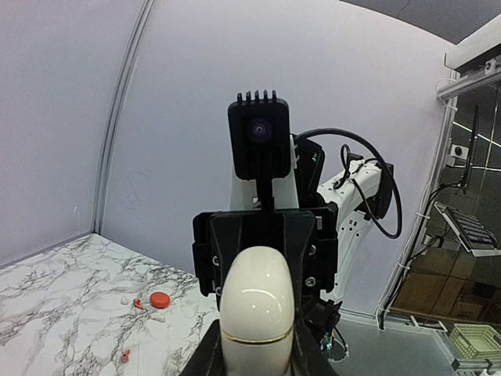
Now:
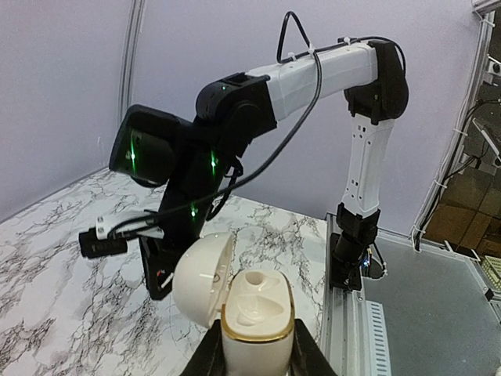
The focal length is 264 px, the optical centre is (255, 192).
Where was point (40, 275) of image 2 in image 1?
[13, 340]
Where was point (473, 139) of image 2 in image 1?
[435, 221]
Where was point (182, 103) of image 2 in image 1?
[159, 183]
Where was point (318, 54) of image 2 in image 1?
moved
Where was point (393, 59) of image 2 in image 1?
moved
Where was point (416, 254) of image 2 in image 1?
[380, 332]
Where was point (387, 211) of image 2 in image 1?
[353, 294]
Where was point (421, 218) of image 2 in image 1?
[385, 298]
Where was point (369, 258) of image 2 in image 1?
[331, 341]
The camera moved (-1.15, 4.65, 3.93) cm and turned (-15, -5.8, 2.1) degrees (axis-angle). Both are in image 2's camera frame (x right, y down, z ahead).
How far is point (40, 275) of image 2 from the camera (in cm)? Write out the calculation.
In image 1: (13, 340)
Lens distortion: too large to triangulate
Estimated depth ≈ 34.2 cm
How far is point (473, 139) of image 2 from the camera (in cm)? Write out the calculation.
In image 1: (435, 221)
Lens distortion: too large to triangulate
Estimated depth ≈ 54.8 cm
